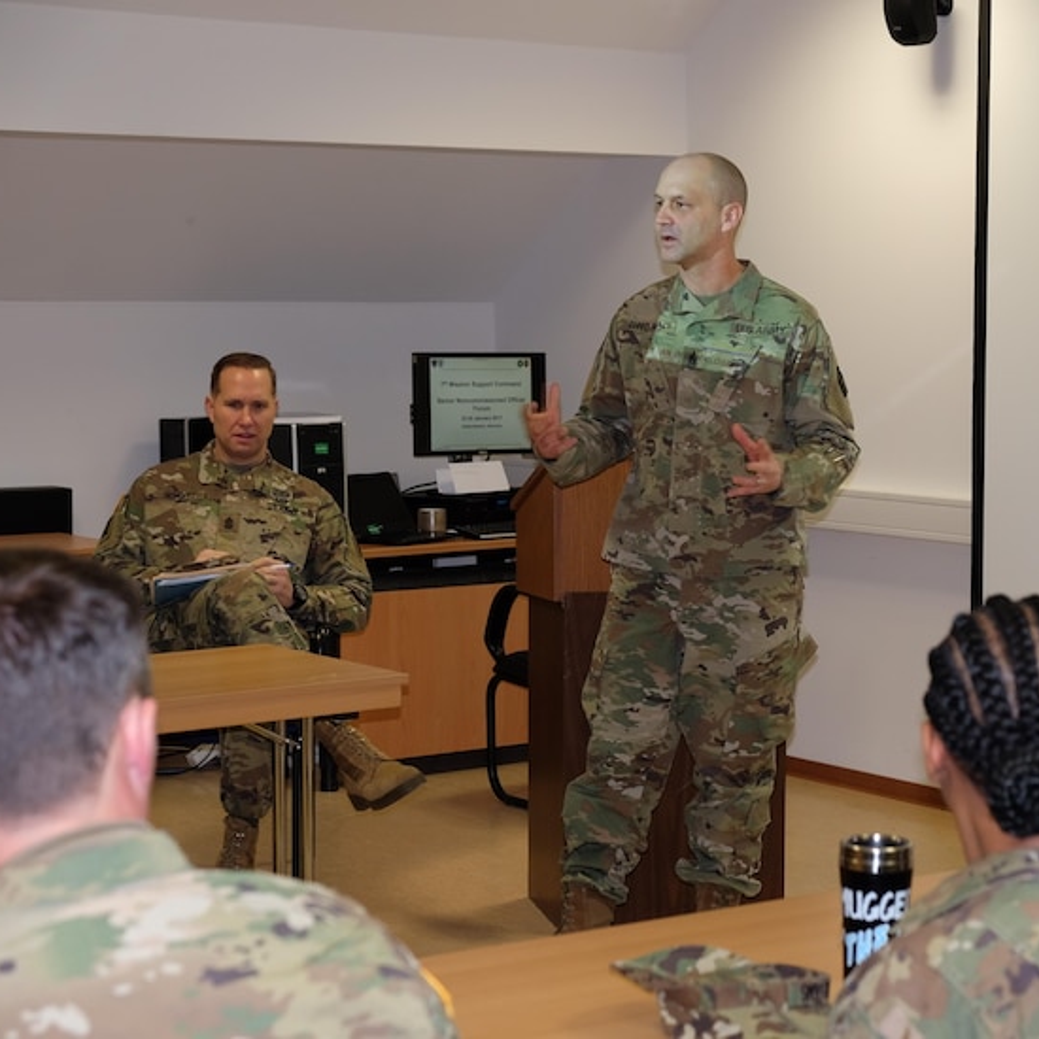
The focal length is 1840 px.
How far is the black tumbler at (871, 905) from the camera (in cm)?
176.2
